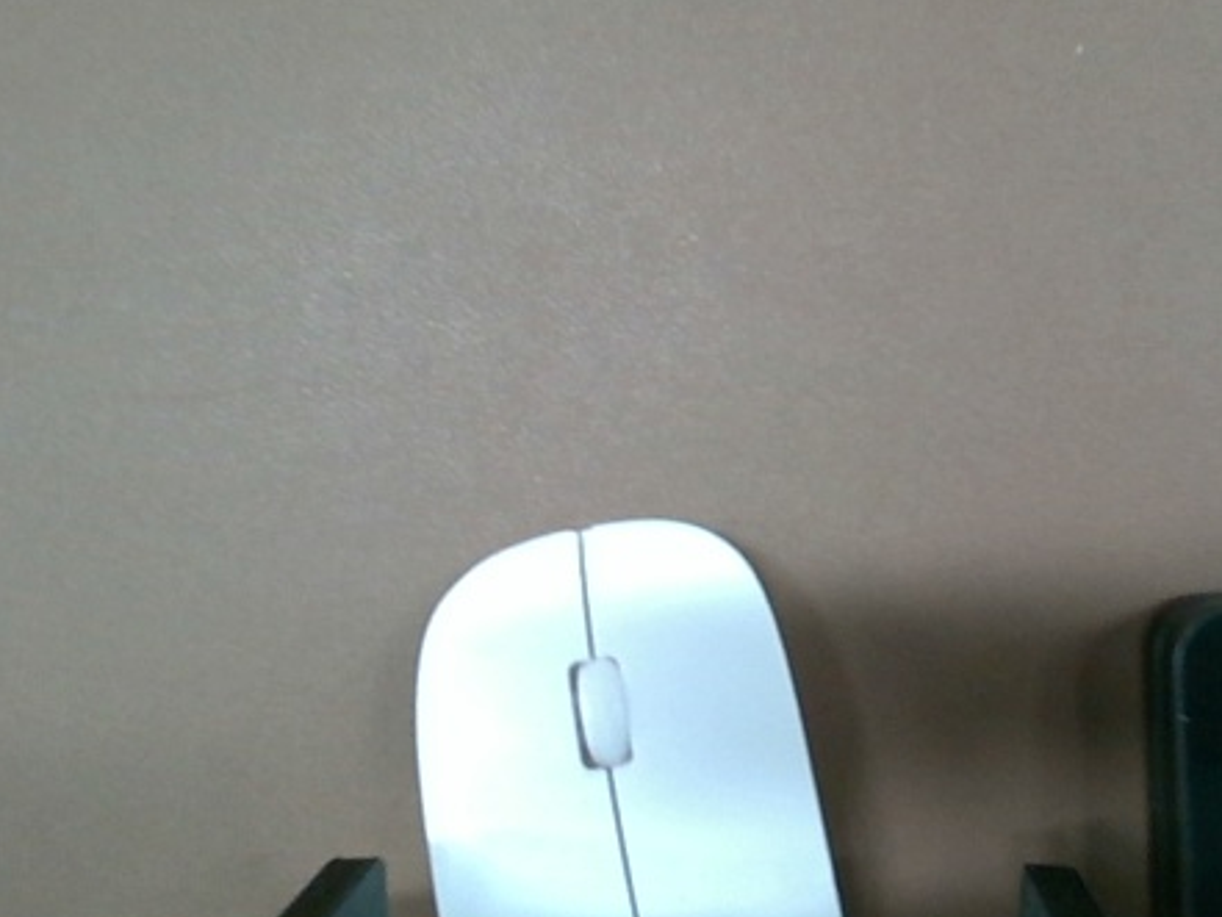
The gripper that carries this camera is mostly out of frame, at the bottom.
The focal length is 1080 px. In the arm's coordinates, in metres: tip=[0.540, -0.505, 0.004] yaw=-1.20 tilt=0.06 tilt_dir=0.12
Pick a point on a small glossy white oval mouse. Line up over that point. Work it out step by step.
Small glossy white oval mouse: pixel (635, 849)
Spot straight below the gripper: (706, 889)
Error right in the image ≈ -0.011 m
Error up in the image ≈ 0.008 m
Image right, in the arm's axes = (cos(yaw), sin(yaw)) = (cos(-1.20), sin(-1.20)) = (0.362, -0.932)
Image up, in the arm's axes = (-sin(yaw), cos(yaw)) = (0.932, 0.362)
Move = error right · image right + error up · image up = -0.011 · (0.362, -0.932) + 0.008 · (0.932, 0.362) = (0.003, 0.013) m
Target = tip + move = (0.540, -0.505) + (0.003, 0.013) = (0.543, -0.492) m
Length of the move = √(0.003² + 0.013²) = 0.013 m
Lined up already (within 0.02 m)? 0.013 < 0.02, so yes
